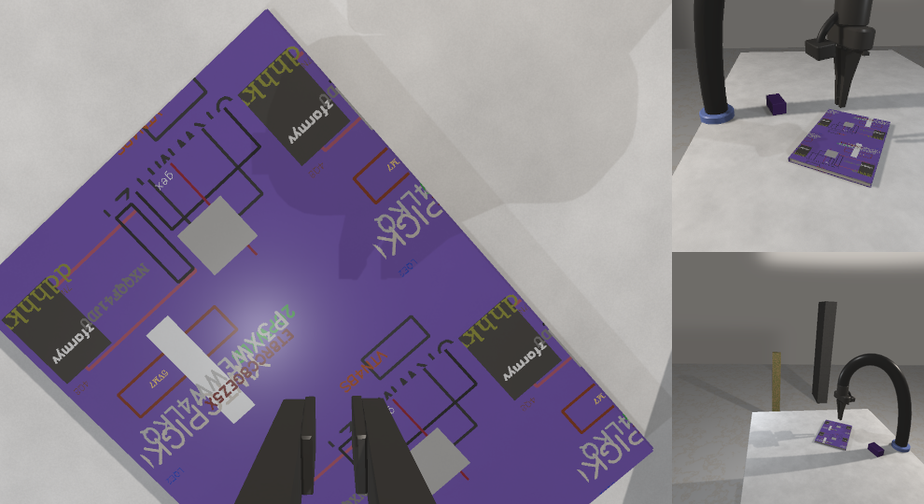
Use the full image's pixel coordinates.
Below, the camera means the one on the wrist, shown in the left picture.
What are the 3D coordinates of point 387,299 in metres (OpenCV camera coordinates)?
(0.021, 0.019, 0.193)

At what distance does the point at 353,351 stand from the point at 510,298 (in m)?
0.068

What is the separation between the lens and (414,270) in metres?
0.192

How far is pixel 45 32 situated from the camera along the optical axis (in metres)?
0.189

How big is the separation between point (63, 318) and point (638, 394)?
0.249 meters

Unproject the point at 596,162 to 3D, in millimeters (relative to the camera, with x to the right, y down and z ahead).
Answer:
(109, -38, 199)

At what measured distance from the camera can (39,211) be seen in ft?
0.645

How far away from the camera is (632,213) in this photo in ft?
0.661

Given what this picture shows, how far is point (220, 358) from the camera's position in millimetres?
194

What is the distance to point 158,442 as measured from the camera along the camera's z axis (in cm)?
19.8

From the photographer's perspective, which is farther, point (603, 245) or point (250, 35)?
point (603, 245)

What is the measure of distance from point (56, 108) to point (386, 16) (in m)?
0.139

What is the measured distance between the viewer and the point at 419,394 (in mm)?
197

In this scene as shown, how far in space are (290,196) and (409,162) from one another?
0.052 metres

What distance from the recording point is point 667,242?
203 millimetres
